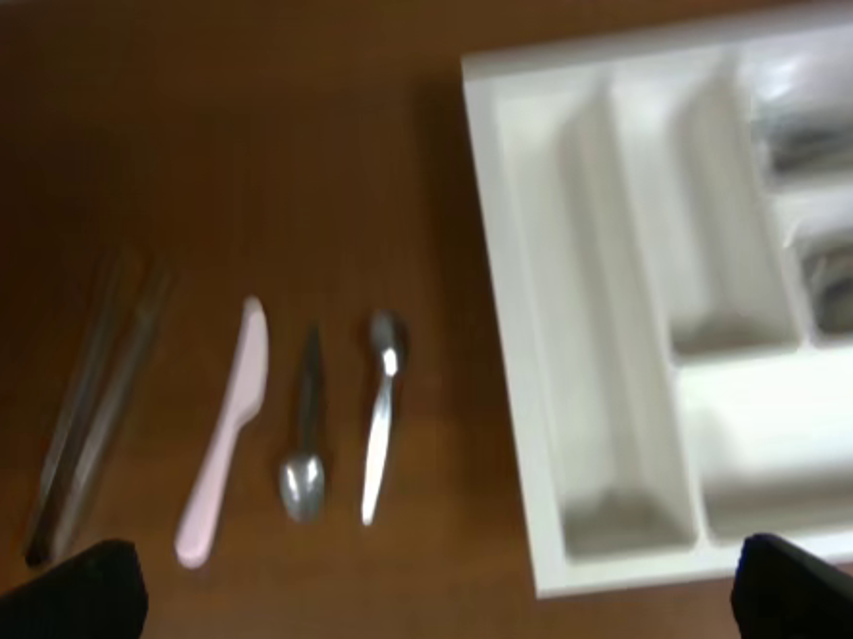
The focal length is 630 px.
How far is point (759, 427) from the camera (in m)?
0.39
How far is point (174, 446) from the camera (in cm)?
42.2
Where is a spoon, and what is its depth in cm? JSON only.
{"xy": [302, 473], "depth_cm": 40.7}
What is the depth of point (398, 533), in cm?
39.6
